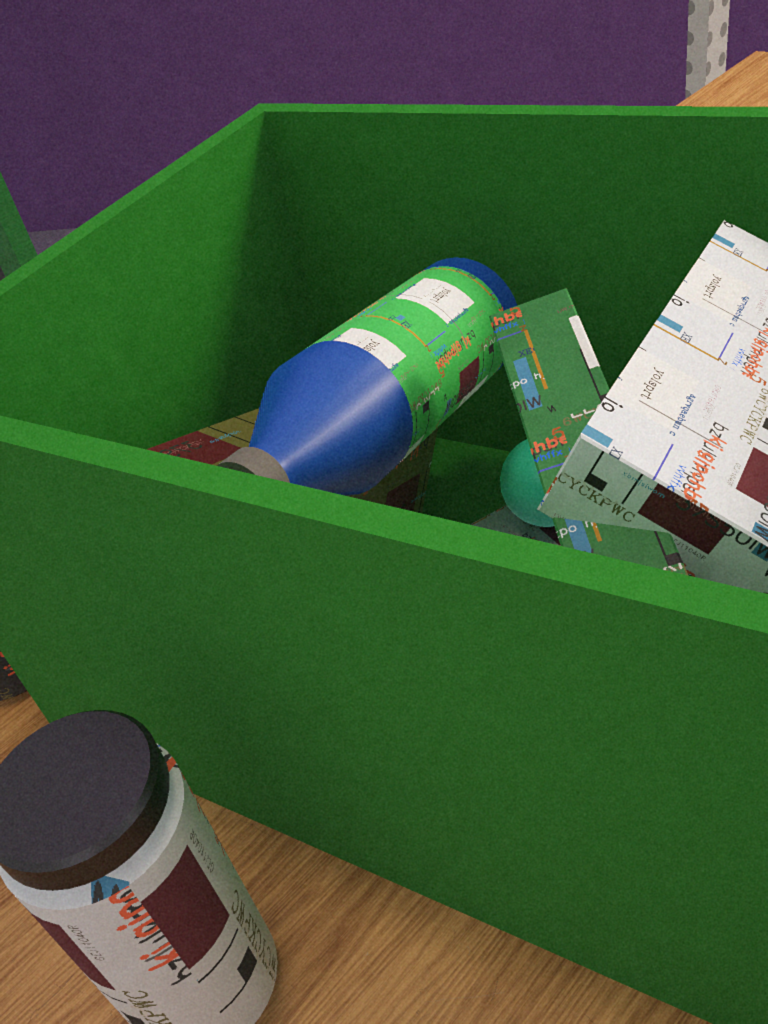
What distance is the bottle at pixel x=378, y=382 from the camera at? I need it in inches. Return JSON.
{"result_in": 15.5}
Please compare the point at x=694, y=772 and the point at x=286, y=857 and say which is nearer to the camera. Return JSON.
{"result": "point at x=694, y=772"}
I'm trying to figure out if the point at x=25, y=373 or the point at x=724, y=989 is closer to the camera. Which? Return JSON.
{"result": "point at x=724, y=989"}
